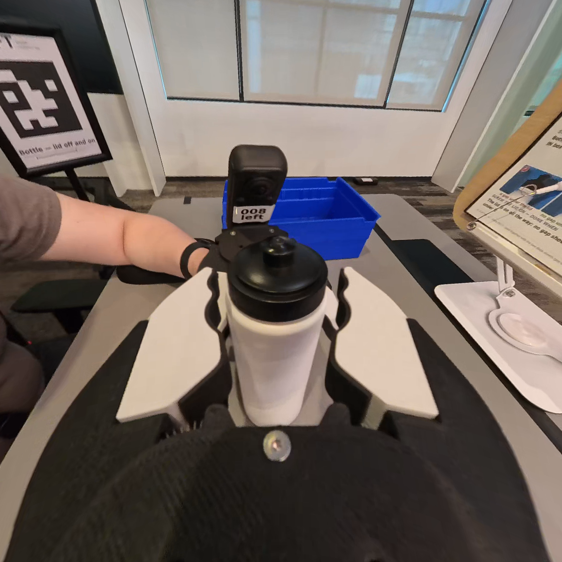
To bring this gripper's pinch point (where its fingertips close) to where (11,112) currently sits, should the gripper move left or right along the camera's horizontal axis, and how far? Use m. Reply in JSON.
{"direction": "left", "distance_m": 0.656}

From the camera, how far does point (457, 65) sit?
96.80 inches

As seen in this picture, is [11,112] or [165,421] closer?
[165,421]

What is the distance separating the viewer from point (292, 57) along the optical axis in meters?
2.230

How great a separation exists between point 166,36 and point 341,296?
298.8 cm

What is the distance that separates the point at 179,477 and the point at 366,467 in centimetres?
3.7

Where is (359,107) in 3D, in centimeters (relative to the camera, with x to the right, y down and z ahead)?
(84.4, -185.5, 252.2)

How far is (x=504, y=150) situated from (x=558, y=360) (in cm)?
31.1

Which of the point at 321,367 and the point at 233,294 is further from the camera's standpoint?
the point at 321,367

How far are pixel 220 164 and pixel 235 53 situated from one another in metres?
0.950

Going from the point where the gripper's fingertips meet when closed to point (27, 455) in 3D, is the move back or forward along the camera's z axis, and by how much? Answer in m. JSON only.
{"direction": "forward", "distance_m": 0.093}

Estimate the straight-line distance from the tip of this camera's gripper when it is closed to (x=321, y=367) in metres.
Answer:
0.221

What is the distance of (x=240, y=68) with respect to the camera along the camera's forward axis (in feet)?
7.252

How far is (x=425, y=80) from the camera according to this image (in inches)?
98.66

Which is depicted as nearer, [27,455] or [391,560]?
[391,560]

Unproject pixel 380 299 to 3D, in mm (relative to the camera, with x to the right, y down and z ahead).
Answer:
(43, 8, 101)

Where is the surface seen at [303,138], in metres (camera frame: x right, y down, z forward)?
(0.256, -1.587, 2.628)

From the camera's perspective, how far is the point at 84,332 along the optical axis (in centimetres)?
34.6

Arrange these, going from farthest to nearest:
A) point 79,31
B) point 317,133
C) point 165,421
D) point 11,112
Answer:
point 317,133, point 79,31, point 11,112, point 165,421

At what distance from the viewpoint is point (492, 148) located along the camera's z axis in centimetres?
271.5

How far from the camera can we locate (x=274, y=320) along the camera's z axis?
128 mm

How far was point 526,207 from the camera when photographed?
300 millimetres

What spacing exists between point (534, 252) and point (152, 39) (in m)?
2.934

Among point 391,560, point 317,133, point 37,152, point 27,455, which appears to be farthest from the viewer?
point 317,133

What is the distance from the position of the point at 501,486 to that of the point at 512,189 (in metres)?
0.415

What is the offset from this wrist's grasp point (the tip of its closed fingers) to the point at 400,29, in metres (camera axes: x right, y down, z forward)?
(1.131, -2.365, 2.077)

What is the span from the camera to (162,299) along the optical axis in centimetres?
40.3
